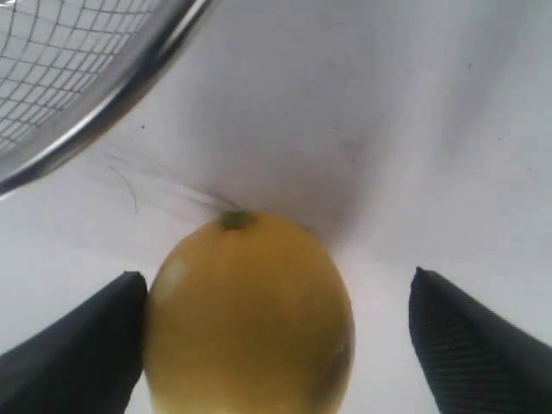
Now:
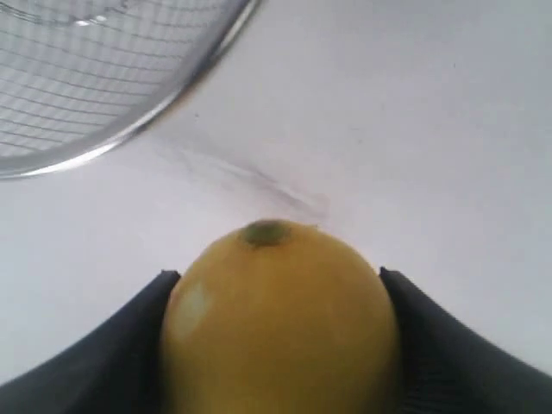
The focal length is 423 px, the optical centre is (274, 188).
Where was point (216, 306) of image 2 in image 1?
moved
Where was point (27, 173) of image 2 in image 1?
out of view
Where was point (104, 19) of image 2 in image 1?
[13, 3]
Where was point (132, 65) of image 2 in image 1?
[54, 64]
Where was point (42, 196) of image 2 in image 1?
out of view
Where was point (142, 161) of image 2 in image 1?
[73, 186]
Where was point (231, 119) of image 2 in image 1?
[187, 133]
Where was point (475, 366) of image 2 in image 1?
on the gripper
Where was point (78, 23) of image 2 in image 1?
out of view
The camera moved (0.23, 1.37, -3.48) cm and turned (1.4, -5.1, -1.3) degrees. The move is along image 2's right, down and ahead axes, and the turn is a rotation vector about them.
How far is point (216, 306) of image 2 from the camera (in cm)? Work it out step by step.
In image 1: it moved, so can't triangulate
Depth by eye ~ 8.7 cm
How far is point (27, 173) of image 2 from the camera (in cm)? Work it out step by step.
In image 1: out of view, so can't triangulate
Depth by eye ~ 12.7 cm
